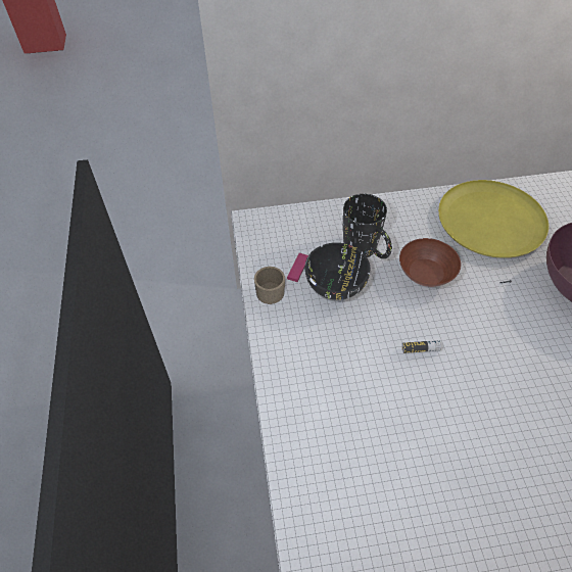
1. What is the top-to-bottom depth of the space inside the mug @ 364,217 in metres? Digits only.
0.100
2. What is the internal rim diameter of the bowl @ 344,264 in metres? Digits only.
0.111
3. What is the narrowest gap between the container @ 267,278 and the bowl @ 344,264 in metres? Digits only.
0.038
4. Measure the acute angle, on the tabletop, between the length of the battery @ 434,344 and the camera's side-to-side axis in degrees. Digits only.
4
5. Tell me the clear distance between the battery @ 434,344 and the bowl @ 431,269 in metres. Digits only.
0.106
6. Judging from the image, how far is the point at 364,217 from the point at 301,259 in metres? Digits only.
0.152
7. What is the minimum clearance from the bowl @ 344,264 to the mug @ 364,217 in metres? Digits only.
0.016
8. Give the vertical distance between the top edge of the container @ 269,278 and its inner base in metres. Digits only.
0.042
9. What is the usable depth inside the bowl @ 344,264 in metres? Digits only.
0.048
